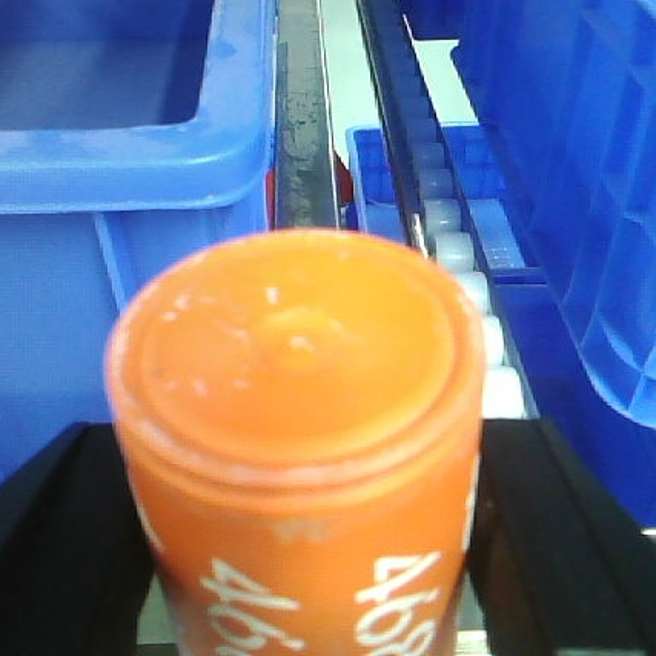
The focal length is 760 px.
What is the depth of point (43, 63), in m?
0.597
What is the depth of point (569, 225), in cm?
37.0
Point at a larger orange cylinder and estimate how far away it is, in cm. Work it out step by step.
Pixel: (295, 351)
Edges: (119, 441), (480, 441)
Span in the image = 480 - 119 = 361 px
True span ≈ 4.0 cm
Depth = focal length × true span / span in the image = 760 × 4.0 / 361 = 8.4 cm
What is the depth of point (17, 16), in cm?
60.7
